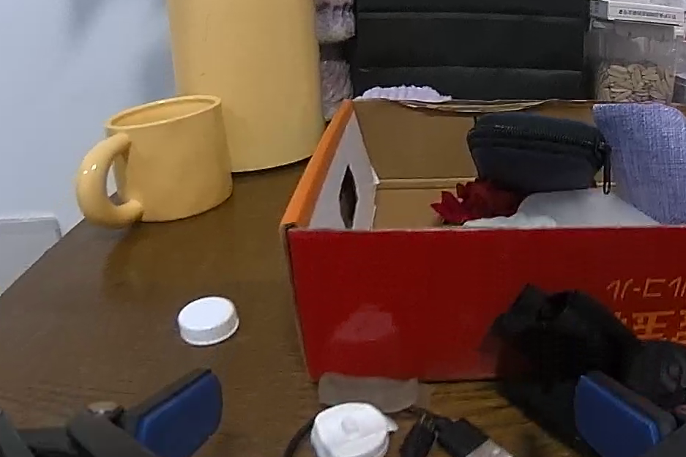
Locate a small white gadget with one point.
(348, 438)
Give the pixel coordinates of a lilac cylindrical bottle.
The camera can't see the lilac cylindrical bottle from here.
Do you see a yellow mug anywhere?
Yes.
